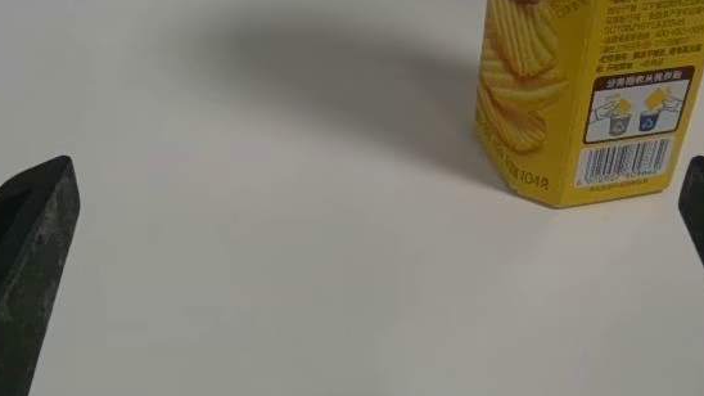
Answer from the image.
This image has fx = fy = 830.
Depth estimate for the spot at [70, 334], please.
Its depth is about 23.9 cm.
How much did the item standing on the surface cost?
I can't tell what it cost from the photo.
Quick one: depth of the tabletop at [262, 309]?
Roughly 24.8 cm.
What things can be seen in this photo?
A yellow box, a pale surface, dark gripper jaws
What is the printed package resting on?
The package is resting on a plain, pale surface.
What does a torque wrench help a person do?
It helps them tighten a bolt or nut to a chosen torque.
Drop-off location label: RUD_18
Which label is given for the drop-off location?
The drop-off location label is RUD_18.
Report the depth value at the spot at [649, 367].
Depth: 23.4 cm.
